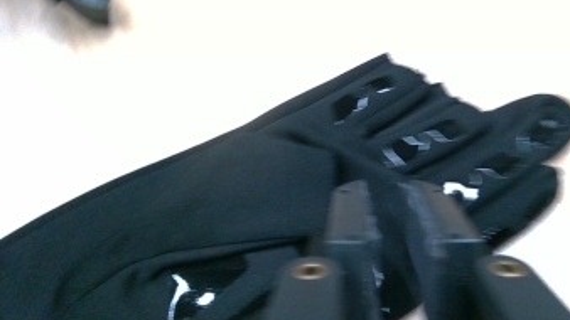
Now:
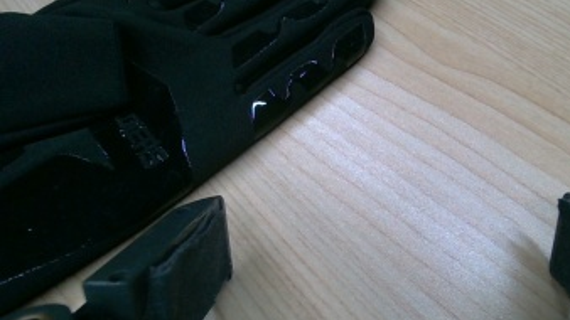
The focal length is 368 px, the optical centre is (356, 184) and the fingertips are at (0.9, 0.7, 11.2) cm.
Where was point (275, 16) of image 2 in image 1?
[469, 163]
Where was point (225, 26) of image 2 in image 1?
[420, 167]
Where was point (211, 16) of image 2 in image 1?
[410, 153]
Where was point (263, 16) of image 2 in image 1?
[455, 160]
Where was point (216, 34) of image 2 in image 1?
[412, 174]
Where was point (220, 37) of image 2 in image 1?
[416, 179]
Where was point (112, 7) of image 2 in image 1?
[322, 131]
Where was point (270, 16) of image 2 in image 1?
[463, 161]
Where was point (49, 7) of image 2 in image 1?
[259, 121]
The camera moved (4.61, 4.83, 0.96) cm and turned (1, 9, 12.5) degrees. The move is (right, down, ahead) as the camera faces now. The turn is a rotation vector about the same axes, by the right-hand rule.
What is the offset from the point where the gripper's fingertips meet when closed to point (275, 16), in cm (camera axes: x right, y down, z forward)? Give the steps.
Same point in image 1: (469, 163)
Lens distortion: small
With the camera's turn undone = (469, 163) rotated by (-1, -9, -12.5) degrees = (402, 153)
Shift in y = 153 - 16 = 137 px
Pixels from centre = 153 - 184 = -31 px
Depth = (focal length · move down - pixels from centre · move ahead) / shift = (368 · 4.83 - (-31) · 0.96) / 137 = (1777.44 - (-29.76)) / 137 = 1807.2 / 137 = 13.2 cm
Right of the camera = (x - centre x) · depth / focal length = (275 - 356) · 13.2 / 368 = -2.9 cm
Down from the camera = (y - centre y) · depth / focal length = (16 - 184) · 13.2 / 368 = -6.0 cm
From the fingertips = (right, down, depth) - fingertips = (-2.9, -6.0, 13.2) - (0.9, 0.7, 11.2) = (-3.8, -6.7, 2.0) cm
Is that point where the fingertips would close? no
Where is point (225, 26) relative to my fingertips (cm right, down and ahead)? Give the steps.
Same point in image 1: (420, 167)
Lens distortion: small
With the camera's turn undone = (420, 167) rotated by (-1, -9, -12.5) degrees = (358, 167)
Shift in y = 167 - 26 = 141 px
Pixels from centre = 167 - 184 = -17 px
Depth = (focal length · move down - pixels from centre · move ahead) / shift = (368 · 4.83 - (-17) · 0.96) / 141 = (1777.44 - (-16.32)) / 141 = 1793.76 / 141 = 12.7 cm
Right of the camera = (x - centre x) · depth / focal length = (225 - 356) · 12.7 / 368 = -4.5 cm
Down from the camera = (y - centre y) · depth / focal length = (26 - 184) · 12.7 / 368 = -5.5 cm
From the fingertips = (right, down, depth) - fingertips = (-4.5, -5.5, 12.7) - (0.9, 0.7, 11.2) = (-5.4, -6.2, 1.5) cm
Is that point where the fingertips would close? no
